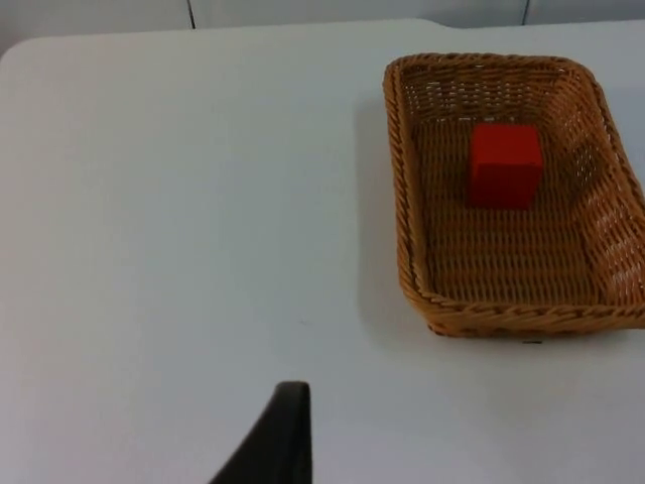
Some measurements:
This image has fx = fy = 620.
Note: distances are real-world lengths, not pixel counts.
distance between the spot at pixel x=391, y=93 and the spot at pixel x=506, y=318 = 241 mm
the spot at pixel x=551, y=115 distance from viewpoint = 589 mm
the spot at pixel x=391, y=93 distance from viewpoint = 542 mm
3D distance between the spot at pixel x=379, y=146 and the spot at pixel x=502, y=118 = 122 mm
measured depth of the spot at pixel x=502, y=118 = 602 mm
